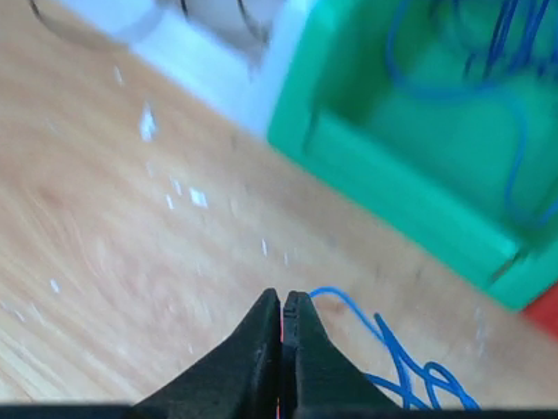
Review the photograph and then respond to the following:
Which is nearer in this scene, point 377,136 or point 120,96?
point 377,136

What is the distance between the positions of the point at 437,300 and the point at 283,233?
7.5 cm

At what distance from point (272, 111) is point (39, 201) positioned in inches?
5.05

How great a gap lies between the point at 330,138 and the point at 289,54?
0.117ft

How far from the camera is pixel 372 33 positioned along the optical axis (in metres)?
0.239

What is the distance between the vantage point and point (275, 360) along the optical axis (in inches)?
3.81

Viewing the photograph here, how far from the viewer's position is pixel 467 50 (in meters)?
0.264

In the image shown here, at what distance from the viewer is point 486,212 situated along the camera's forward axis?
10.09 inches

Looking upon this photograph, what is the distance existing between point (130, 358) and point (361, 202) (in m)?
0.129

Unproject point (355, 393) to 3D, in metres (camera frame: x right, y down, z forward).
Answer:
(0.011, 0.026, 0.081)

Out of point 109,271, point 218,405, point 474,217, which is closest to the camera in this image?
point 218,405

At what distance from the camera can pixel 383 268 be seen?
262 millimetres

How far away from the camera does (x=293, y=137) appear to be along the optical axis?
0.763 feet

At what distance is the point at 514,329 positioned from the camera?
25.3 centimetres

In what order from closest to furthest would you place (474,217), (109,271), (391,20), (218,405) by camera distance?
(218,405) < (474,217) < (391,20) < (109,271)

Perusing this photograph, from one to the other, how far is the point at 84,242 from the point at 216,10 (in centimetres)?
12.4

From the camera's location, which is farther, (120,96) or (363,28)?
(120,96)

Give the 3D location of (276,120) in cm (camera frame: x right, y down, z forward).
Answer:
(0.0, -3.4, 23.2)

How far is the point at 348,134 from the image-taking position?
0.223 m

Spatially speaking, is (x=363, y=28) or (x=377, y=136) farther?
(x=377, y=136)

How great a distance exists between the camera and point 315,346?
103 mm

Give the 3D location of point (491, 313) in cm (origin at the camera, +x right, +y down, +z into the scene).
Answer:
(9.3, 4.5, 25.5)
